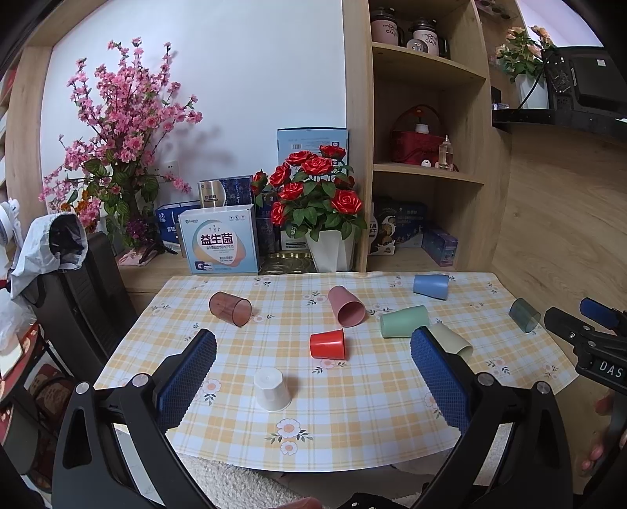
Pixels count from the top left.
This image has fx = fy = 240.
Operator: Need to know the nearer one: the spot at pixel x=263, y=299 or the white-blue printed box at x=220, y=241.
Robot: spot at pixel x=263, y=299
Operator: Range to the spot at pixel x=190, y=150? Answer in centimetres. No need to be exact. Leave out the unit.
Robot: 91
Operator: Check whether the distance from the camera to the spot at pixel x=410, y=256 exceeds 65 centimeters.
Robot: Yes
Operator: Now find how far the white-blue printed box at x=220, y=241 is from the spot at pixel x=121, y=222. Answer in centimetres. No need to be exact. Leave out the unit.
Robot: 59
